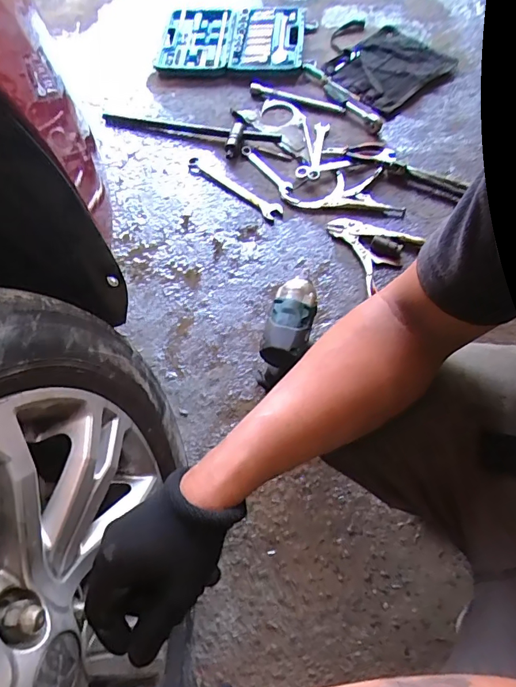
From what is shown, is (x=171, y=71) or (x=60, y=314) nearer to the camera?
(x=60, y=314)

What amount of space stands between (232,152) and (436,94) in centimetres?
51.2

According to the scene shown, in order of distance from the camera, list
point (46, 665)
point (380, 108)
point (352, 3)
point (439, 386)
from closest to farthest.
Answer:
point (46, 665) → point (439, 386) → point (380, 108) → point (352, 3)

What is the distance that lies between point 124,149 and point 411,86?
69.7cm

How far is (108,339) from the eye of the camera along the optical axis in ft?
1.338

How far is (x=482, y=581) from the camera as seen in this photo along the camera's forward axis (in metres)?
0.372

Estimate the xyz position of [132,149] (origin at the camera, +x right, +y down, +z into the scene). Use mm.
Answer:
(-296, -456, 1071)

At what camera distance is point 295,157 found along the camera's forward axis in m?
1.019

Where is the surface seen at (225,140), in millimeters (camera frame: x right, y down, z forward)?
(-75, -468, 1046)

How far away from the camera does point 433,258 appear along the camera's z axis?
0.335 meters

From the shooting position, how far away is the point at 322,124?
3.422 ft

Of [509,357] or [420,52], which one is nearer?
[509,357]

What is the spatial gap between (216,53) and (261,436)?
112.5 cm

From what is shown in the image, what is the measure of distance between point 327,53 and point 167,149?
19.31 inches

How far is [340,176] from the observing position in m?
0.980

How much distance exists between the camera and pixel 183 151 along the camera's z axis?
3.443 ft

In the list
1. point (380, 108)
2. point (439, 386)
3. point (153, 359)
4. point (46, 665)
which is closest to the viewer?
point (46, 665)

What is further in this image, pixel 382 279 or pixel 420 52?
pixel 420 52

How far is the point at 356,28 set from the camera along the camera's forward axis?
1.192 meters

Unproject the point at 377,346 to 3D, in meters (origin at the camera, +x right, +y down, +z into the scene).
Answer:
(0.097, 0.003, 0.368)

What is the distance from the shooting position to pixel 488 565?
36.9 cm

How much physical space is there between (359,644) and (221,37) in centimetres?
131.2

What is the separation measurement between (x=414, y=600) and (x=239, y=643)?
25.5cm
